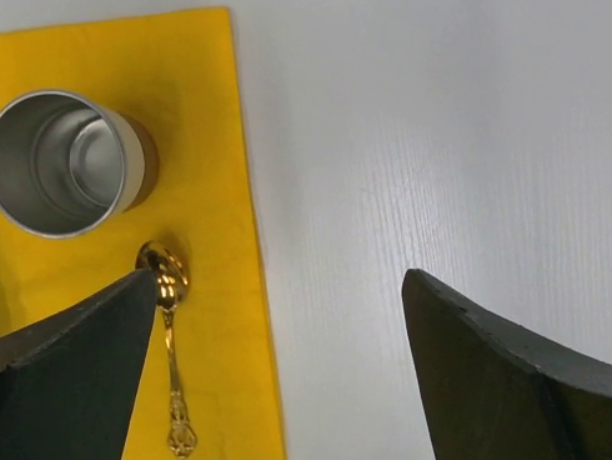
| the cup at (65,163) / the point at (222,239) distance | 116 mm. |
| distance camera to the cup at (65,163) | 317 mm. |
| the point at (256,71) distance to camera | 322 mm. |
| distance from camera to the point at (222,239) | 335 mm. |
